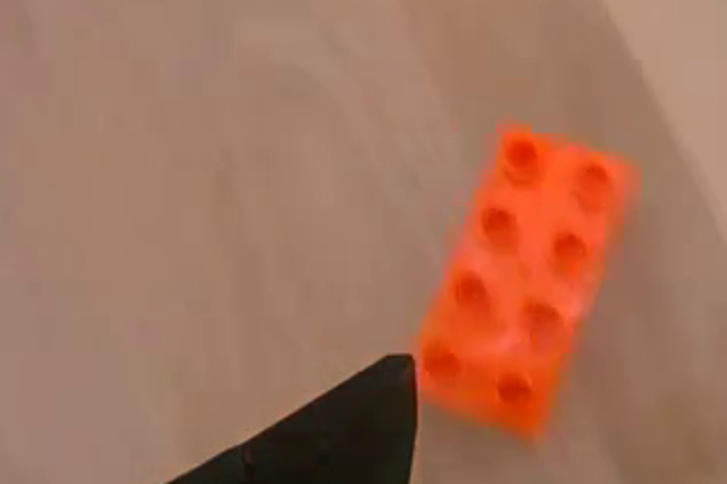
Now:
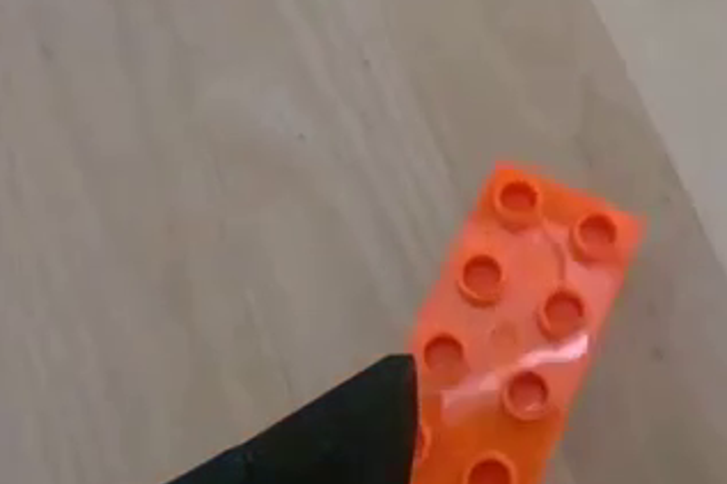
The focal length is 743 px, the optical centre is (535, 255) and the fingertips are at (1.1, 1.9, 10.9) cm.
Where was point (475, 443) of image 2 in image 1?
[501, 364]
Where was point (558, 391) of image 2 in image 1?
[567, 318]
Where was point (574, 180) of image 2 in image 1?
[572, 136]
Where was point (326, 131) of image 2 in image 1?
[346, 73]
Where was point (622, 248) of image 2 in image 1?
[617, 193]
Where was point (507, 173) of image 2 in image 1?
[513, 136]
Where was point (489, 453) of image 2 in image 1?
[512, 371]
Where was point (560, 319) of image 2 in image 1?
[567, 259]
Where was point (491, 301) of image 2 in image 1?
[507, 247]
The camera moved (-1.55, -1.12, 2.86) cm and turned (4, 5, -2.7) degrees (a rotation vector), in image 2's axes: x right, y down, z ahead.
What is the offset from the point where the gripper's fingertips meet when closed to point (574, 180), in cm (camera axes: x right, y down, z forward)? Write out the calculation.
Match in image 1: (572, 136)
Lens distortion: small
Without the rotation = (572, 136) rotated by (-4, -5, 2.7) degrees = (511, 189)
Parallax in x = 511 - 574 = -63 px
Pixels from centre = 511 - 535 = -24 px
Depth = (focal length * move right - pixels from centre * move ahead) / parallax = (743 * (-1.55) - (-24) * 2.86) / (-63) = (-1151.65 - (-68.64)) / (-63) = -1083.01 / (-63) = 17.2 cm
Right of the camera = (x - centre x) * depth / focal length = (574 - 535) * 17.2 / 743 = 0.9 cm
Down from the camera = (y - centre y) * depth / focal length = (180 - 255) * 17.2 / 743 = -1.7 cm
Offset = (right, down, depth) - fingertips = (0.9, -1.7, 17.2) - (1.1, 1.9, 10.9) = (-0.2, -3.6, 6.3) cm
Between the fingers? no
